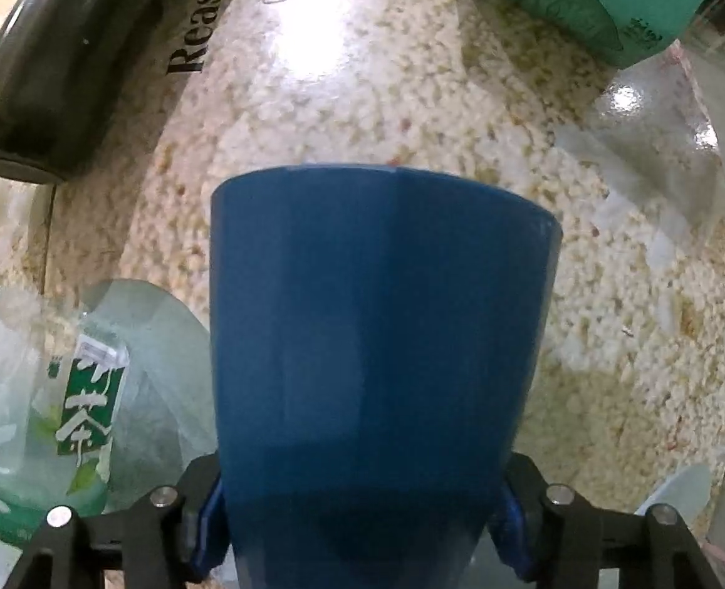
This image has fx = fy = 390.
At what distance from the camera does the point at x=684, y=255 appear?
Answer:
approximately 121 millimetres
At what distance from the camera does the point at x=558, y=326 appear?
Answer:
approximately 121 millimetres
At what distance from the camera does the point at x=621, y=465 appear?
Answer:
approximately 116 millimetres
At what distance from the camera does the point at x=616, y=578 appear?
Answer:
approximately 111 millimetres
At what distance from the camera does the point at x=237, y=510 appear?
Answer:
approximately 69 millimetres
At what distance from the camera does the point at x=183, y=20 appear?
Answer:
approximately 138 millimetres
